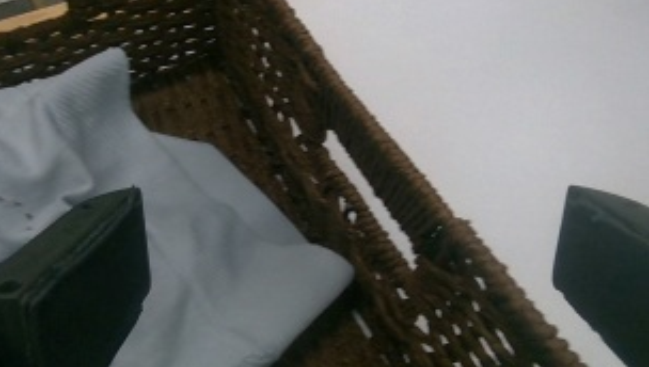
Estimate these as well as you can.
[request] depth check: point (x=479, y=254) vs the cloth at (x=11, y=201), which is farther
[reply] The cloth at (x=11, y=201)
[request] 0.1 m — is point (x=594, y=186) closer than that to the camera?
[reply] No
[request] What's the range from the camera to point (x=470, y=242)?
[reply] Around 0.153 m
[request] please estimate depth for point (x=112, y=41)
[reply] Around 0.287 m
[request] How far back from the lens is point (x=432, y=71)?
[reply] Around 0.359 m
[request] What's the as-the-crow-flies distance from the cloth at (x=11, y=201) to point (x=479, y=254)?
[reply] Around 0.206 m
[request] how about point (x=534, y=229), is it farther than 0.4 m from the camera
[reply] No
[request] Camera distance of point (x=152, y=329)?
[reply] Around 0.195 m
